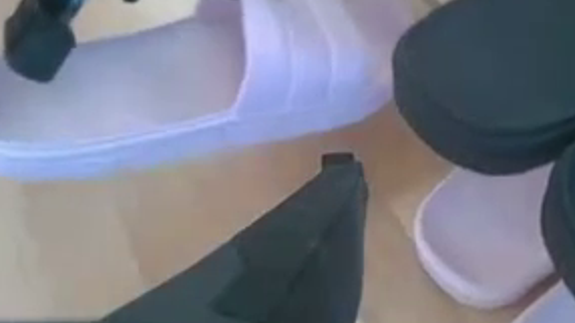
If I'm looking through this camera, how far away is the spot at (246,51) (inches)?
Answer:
Roughly 13.7 in.
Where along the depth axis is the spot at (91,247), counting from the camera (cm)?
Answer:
The depth is 42.2 cm.
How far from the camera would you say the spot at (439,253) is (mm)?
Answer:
It's about 362 mm away.
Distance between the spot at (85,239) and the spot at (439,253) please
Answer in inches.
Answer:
8.3 in
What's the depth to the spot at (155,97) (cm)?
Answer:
It's roughly 36.8 cm from the lens.
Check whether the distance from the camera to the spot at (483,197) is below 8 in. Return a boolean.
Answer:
false
